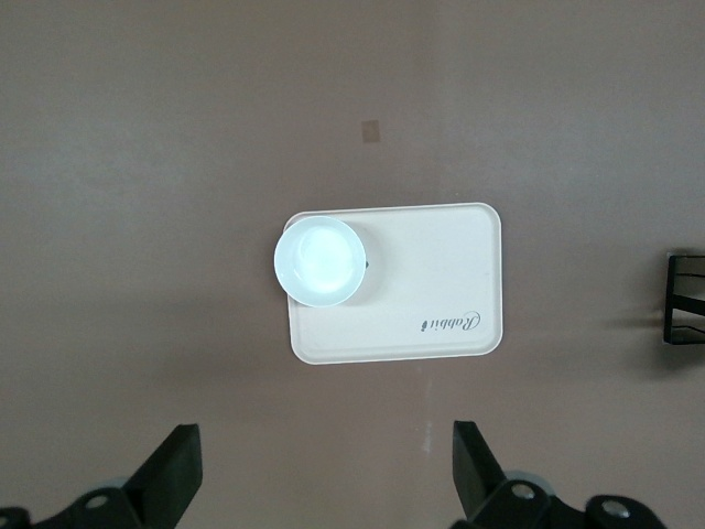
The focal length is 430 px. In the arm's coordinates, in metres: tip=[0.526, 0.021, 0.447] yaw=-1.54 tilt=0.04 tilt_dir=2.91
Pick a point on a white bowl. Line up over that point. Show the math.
White bowl: at (320, 254)
Going straight down, the gripper lands at: (352, 274)
Error right in the image ~ -0.044 m
Error up in the image ~ 0.028 m
Image right, in the arm's axes = (cos(yaw), sin(yaw)) = (cos(-1.54), sin(-1.54)) = (0.031, -1.000)
Image up, in the arm's axes = (-sin(yaw), cos(yaw)) = (1.000, 0.031)
Move = error right * image right + error up * image up = -0.044 * (0.031, -1.000) + 0.028 * (1.000, 0.031) = (0.027, 0.045) m
Goal = tip + move = (0.526, 0.021) + (0.027, 0.045) = (0.553, 0.066) m
Distance to move = sqrt(0.027**2 + 0.045**2) = 0.052 m
Already lined up (within 0.02 m)? 0.052 >= 0.02, so no
